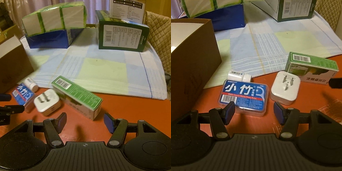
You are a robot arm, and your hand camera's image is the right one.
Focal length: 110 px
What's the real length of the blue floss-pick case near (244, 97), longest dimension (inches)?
3.2 inches
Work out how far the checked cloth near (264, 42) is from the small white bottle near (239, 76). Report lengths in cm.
14.8 centimeters
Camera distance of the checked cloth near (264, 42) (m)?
0.305 meters
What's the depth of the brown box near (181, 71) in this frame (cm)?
14.7 centimeters
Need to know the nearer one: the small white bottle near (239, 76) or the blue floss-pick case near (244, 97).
the blue floss-pick case
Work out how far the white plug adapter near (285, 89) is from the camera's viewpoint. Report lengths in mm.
193 millimeters
